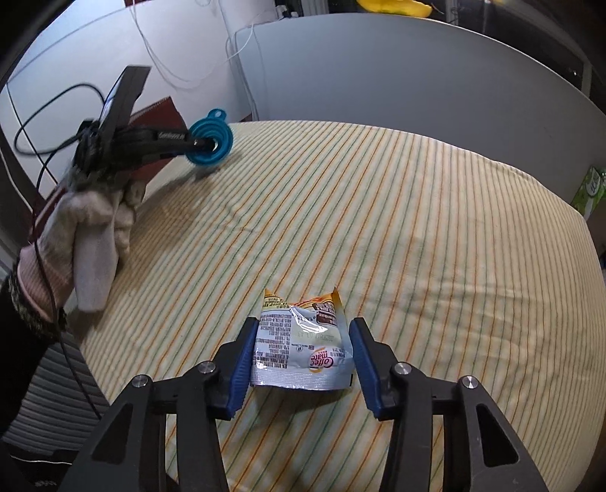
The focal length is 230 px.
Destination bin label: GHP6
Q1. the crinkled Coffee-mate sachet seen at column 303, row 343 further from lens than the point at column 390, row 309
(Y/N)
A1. N

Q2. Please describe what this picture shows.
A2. A small crinkled sachet is held between two gripper fingers above a striped cloth, while a gloved hand holds another device with a blue, ring-shaped item at its end.

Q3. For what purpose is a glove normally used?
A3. Covering and protecting the hand

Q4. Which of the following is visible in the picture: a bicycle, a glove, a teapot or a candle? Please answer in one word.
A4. Glove

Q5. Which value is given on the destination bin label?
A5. GHP6

